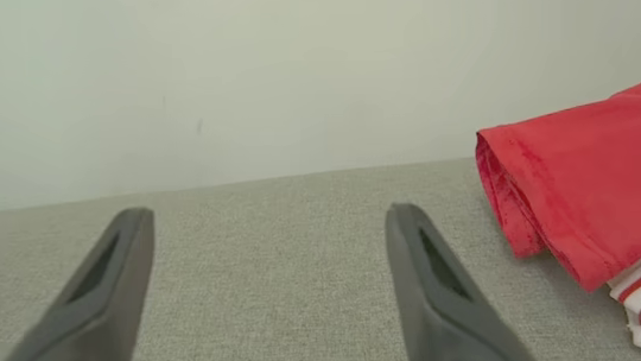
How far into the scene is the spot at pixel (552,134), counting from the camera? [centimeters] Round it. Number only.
35
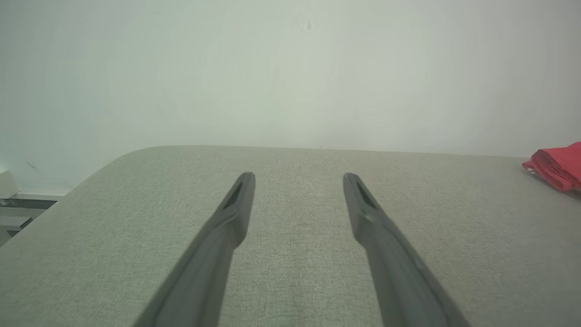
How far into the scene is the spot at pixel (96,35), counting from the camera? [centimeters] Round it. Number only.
52
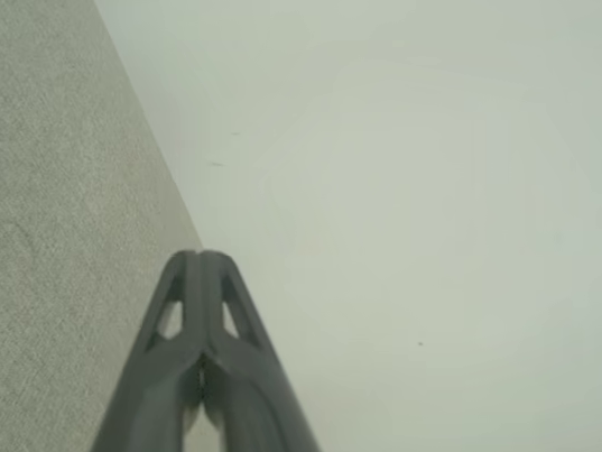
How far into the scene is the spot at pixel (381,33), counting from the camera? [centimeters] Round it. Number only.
59
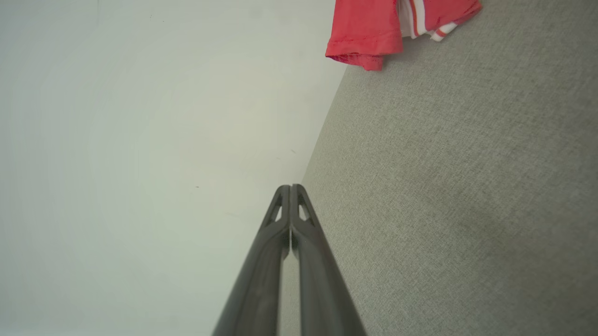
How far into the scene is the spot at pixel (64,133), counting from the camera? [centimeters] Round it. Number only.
58
